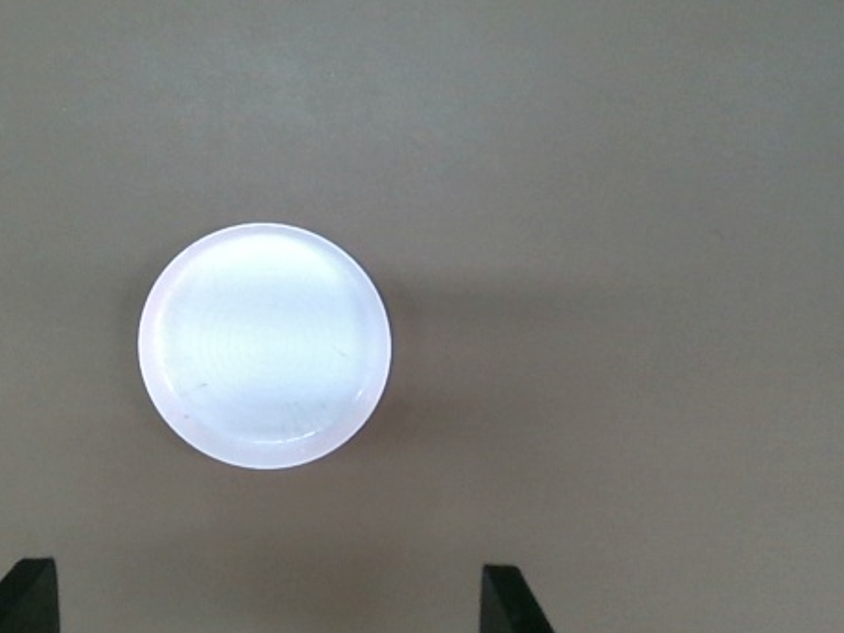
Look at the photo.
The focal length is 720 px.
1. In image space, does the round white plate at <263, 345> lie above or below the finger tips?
above
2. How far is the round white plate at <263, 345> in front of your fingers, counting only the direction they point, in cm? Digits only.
37.8
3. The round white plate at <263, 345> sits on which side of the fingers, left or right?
left
